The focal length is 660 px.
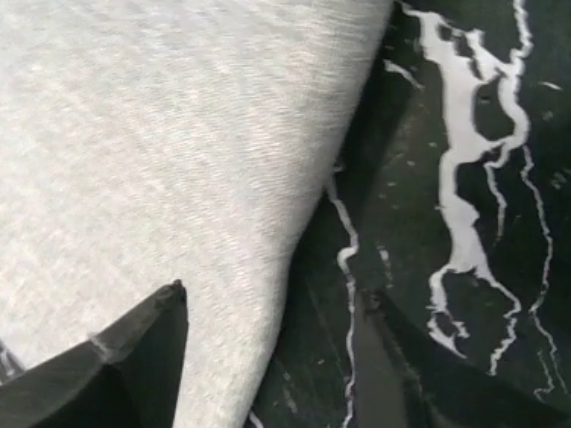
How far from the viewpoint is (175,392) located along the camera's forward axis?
0.141 meters

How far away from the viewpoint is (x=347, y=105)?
158 millimetres

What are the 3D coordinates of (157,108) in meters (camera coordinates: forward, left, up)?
(0.217, 0.042, 0.034)

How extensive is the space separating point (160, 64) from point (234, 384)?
109mm

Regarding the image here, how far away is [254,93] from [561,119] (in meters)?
0.080

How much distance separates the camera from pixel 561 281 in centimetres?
14.5

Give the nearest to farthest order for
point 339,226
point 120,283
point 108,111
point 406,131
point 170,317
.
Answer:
point 170,317
point 406,131
point 339,226
point 108,111
point 120,283

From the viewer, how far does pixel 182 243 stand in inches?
9.09

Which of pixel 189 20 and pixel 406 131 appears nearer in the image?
pixel 406 131

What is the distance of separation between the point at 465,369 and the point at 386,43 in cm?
8.8

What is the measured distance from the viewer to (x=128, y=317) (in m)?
0.122

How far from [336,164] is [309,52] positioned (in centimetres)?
3.4

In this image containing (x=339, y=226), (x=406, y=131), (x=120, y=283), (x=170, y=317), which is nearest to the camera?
(x=170, y=317)

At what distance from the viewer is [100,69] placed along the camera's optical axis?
0.228m

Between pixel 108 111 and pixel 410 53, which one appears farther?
pixel 108 111

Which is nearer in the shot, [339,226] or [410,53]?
[410,53]

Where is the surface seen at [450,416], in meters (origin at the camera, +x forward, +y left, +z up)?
(0.072, -0.018, -0.022)

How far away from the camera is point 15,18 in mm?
253

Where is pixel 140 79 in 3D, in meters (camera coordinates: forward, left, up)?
(0.217, 0.047, 0.044)

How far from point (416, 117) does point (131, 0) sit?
10.3 cm

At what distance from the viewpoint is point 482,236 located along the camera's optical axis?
0.509 feet

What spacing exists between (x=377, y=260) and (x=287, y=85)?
5.3 cm

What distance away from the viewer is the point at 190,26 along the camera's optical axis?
19.2 cm
